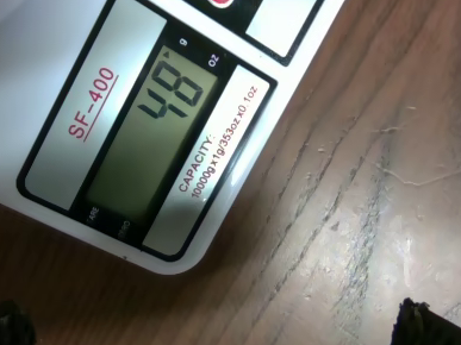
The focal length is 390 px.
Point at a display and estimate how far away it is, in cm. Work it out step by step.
Position in the image: (178, 85)
Edge pixels: (113, 212), (190, 61)
Apparent size = √((190 - 113)² + (212 - 61)²) = 169 px
Actual size ≈ 5.3 cm
Depth = focal length × actual size / apparent size = 390 × 5.3 / 169 = 12.2 cm
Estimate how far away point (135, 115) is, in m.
0.12
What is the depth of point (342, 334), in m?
0.16
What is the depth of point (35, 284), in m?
0.14
